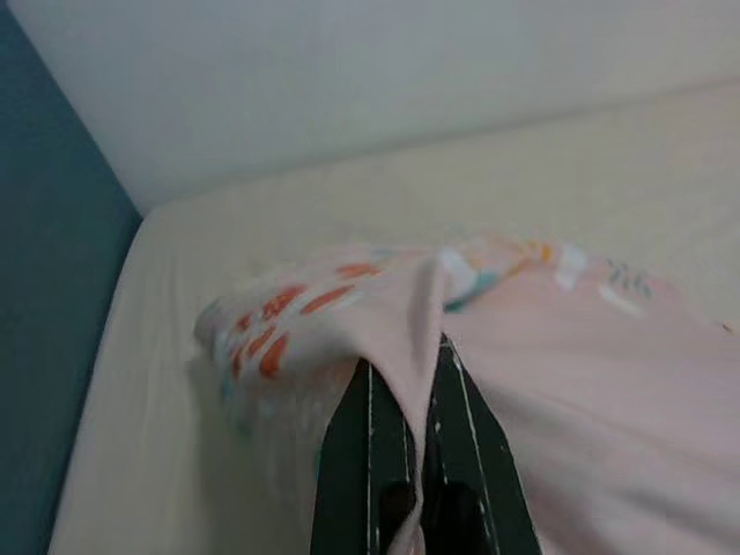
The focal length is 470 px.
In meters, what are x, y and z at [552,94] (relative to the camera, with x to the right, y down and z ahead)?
(0.318, -0.325, 0.829)

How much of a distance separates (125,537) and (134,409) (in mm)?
145

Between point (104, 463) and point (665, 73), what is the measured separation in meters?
1.048

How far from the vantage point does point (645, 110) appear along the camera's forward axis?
87.0 cm

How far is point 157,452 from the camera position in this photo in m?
0.500

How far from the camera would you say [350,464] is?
0.227ft

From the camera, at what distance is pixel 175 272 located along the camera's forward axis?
0.741m

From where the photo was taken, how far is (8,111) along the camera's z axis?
1.787 ft

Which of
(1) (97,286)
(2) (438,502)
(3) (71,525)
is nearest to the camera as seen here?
(2) (438,502)

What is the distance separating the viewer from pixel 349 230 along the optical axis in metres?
0.760

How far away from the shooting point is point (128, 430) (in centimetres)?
52.5

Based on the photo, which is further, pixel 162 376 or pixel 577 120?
pixel 577 120

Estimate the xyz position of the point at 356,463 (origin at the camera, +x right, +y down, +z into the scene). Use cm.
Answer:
(-0.2, 2.8, 6.9)

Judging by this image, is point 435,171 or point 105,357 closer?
point 105,357

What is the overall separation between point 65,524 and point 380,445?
21.36 inches

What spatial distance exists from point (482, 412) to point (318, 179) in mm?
810

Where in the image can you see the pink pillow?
[555, 383]

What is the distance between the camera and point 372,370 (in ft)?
0.273
